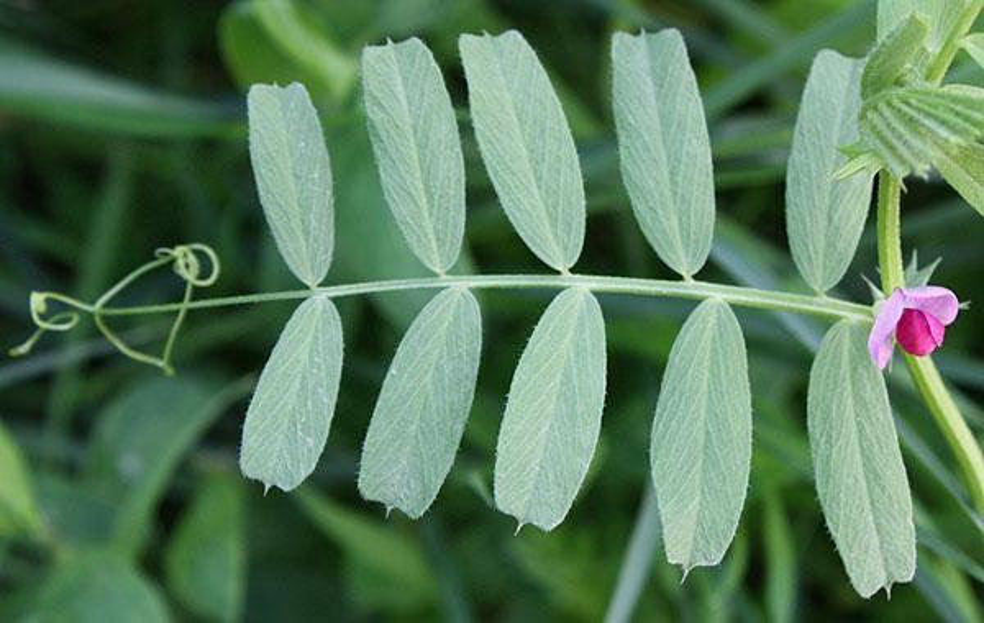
### Which of the two, the green leaflet near (860,463) or the green stem near (525,281), is bigger when measured along its longest axis?
Options: the green stem | the green leaflet
the green stem

### How wide should I open the fingers to get around the green leaflet near (860,463)?
0.7cm

### What is the direct line distance between the pink flower near (912,322) and the green stem near (525,281)?
Options: 14.9cm | 3.2cm | 6.9cm
3.2cm

